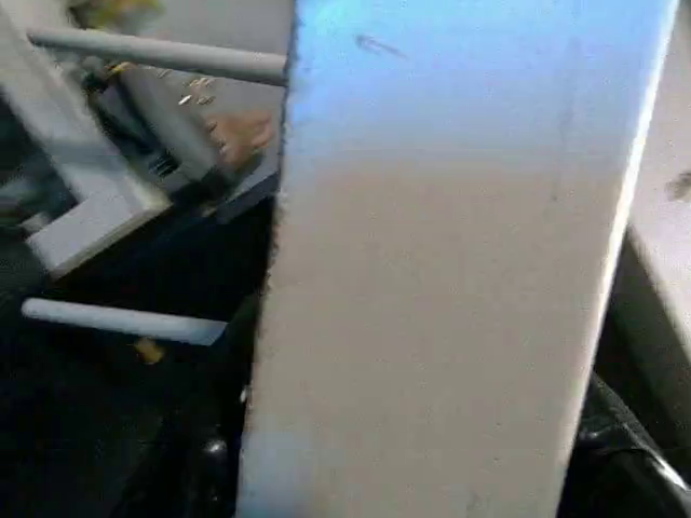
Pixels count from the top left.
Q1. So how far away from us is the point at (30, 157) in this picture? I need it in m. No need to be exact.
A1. 0.58 m

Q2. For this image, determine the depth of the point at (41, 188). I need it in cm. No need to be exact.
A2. 59 cm

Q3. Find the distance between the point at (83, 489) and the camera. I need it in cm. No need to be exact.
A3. 53 cm

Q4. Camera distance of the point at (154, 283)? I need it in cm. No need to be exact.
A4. 69 cm

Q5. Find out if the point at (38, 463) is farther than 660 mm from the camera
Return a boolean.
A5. false

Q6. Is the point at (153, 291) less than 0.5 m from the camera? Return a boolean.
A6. false

